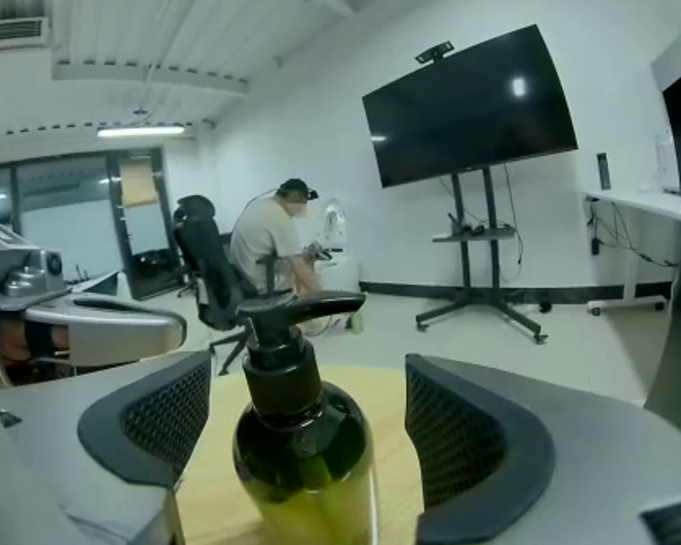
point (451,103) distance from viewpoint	1954 millimeters
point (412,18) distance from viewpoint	2286 millimeters
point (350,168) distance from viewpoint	3583 millimeters
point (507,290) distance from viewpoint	2869 millimeters
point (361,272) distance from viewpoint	4046 millimeters
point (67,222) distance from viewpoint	3827 millimeters
